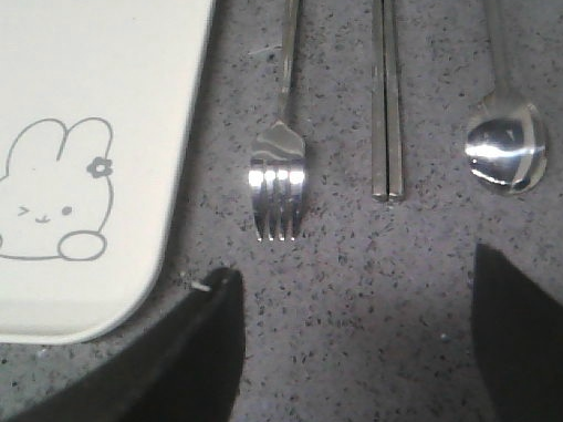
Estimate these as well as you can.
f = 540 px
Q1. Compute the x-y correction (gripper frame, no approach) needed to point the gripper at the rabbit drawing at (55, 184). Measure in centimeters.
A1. It's 13.8 cm to the left and 3.0 cm down.

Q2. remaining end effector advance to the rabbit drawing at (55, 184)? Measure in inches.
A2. 5.1 in in the pointing direction.

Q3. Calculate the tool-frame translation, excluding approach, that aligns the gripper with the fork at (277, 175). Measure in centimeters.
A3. The in-plane displacement from the gripper axis to the fork at (277, 175) amounts to 3.6 cm to the left and 2.2 cm down.

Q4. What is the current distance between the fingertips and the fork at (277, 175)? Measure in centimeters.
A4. Close to 13.0 cm.

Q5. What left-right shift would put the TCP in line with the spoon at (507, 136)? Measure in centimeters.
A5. Should be 6.8 cm to the right.

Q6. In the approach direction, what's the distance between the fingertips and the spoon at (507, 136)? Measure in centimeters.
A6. 14.1 cm in the pointing direction.

